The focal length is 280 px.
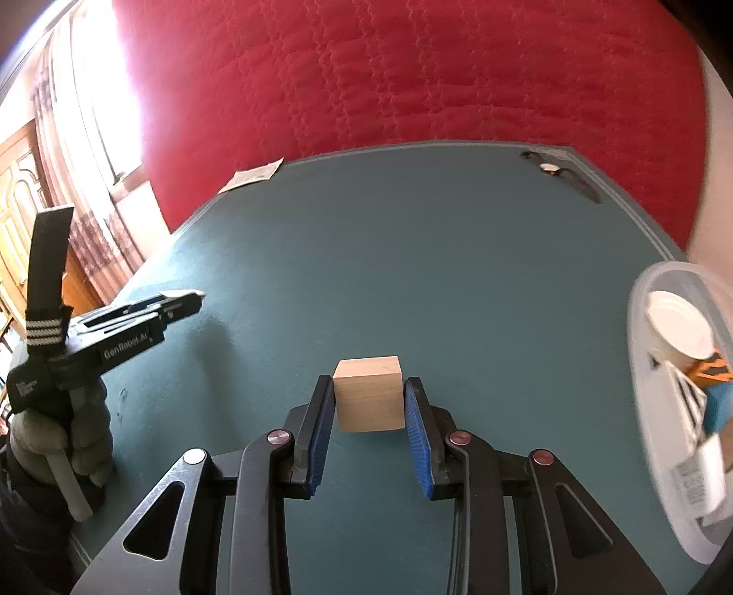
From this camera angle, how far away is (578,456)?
96 mm

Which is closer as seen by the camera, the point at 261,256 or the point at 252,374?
the point at 252,374

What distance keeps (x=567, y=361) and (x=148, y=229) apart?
207.2 centimetres

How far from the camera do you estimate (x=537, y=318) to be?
0.160m

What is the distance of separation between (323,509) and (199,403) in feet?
0.375

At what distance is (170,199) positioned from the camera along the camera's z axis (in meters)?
0.736

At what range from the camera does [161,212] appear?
786 millimetres

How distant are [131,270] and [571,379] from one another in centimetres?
231.8

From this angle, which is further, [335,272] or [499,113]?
[499,113]

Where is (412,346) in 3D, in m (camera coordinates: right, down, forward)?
(0.028, 0.022, 0.167)

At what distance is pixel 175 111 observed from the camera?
51.2cm

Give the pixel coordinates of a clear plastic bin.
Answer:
(642, 366)

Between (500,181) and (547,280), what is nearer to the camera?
(547,280)

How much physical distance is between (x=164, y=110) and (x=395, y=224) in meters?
0.840

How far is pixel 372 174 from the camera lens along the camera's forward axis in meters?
0.391

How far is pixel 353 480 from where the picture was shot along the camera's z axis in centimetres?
11.8

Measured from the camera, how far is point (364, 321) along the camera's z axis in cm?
18.9

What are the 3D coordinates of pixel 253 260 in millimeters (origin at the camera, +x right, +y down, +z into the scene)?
(-122, -52, 282)

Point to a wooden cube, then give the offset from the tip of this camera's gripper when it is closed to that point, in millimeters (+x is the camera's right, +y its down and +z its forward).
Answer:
(369, 394), offset (0, -1, -16)
